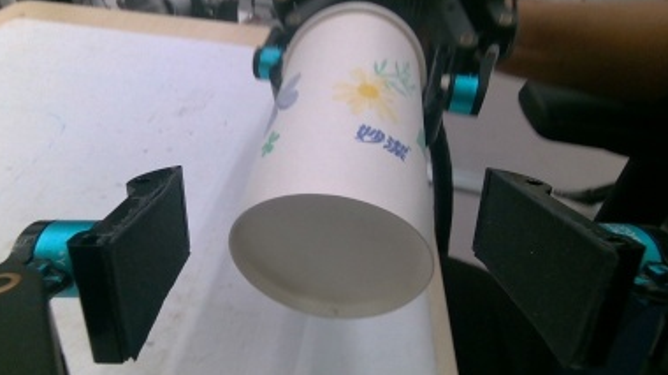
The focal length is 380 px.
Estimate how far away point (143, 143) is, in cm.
32.4
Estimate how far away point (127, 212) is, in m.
0.079
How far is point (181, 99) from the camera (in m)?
0.381
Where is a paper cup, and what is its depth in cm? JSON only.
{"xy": [331, 233], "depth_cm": 10.3}
